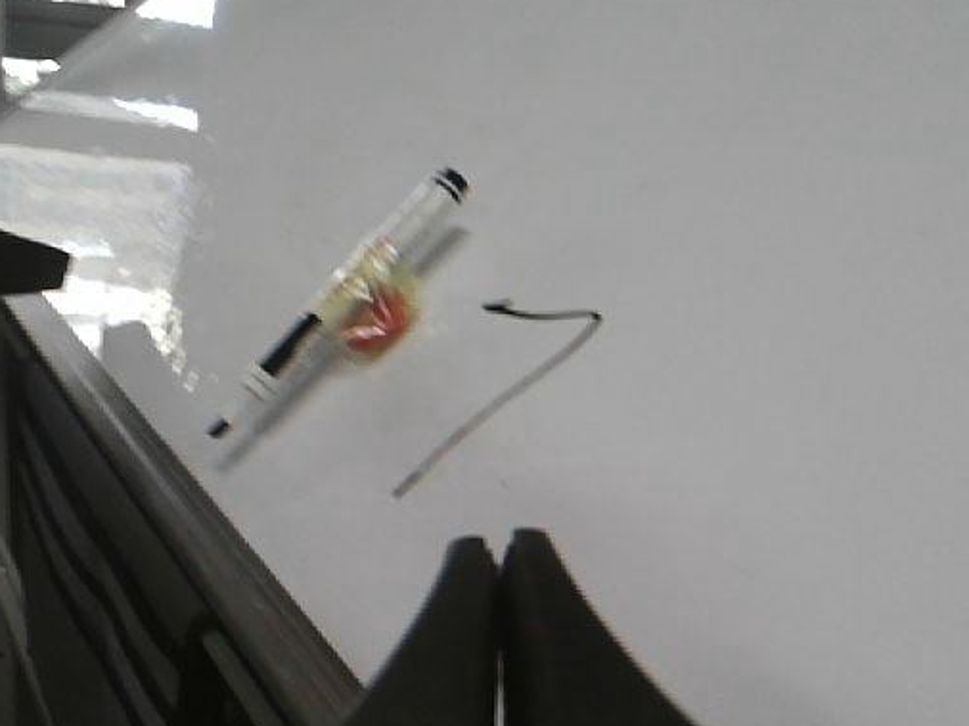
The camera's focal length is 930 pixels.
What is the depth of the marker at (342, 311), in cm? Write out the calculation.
Actual span ≈ 3.3 cm
Opposite edges: (320, 291), (382, 347)
Span in pixels = √((382 - 320)² + (347 - 291)²) = 84 px
Depth = focal length · actual span / span in pixels = 930 · 3.3 / 84 = 36.5 cm
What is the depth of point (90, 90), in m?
0.78
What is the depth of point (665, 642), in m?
0.24
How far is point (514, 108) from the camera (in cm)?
44.0
